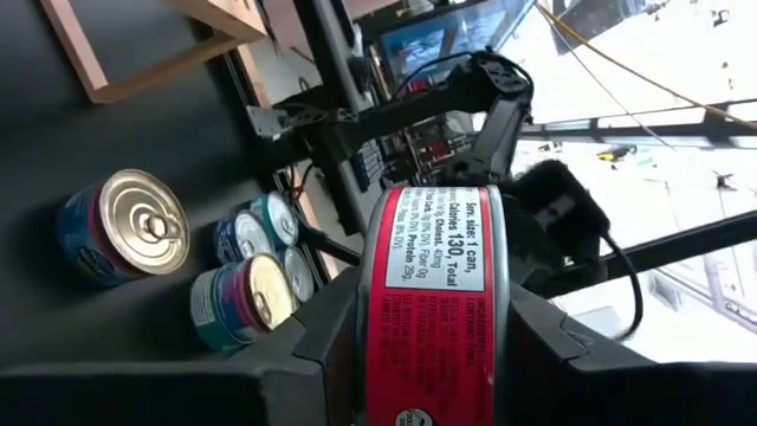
With pixel x growing to the right, is the x of the red-labelled can at 434,290 minus the x of the silver-lidded can at 269,207 positive or negative?
A. negative
B. positive
B.
Sweeping across the image from its right edge, which of the red-labelled can at 434,290 or the silver-lidded can at 269,207 would the gripper draw level with first?
A. the silver-lidded can
B. the red-labelled can
B.
Sorting by position in the frame with the highest in the image listed first, which of the red-labelled can at 434,290 or the silver-lidded can at 269,207 comes first?
A. the silver-lidded can
B. the red-labelled can
A.
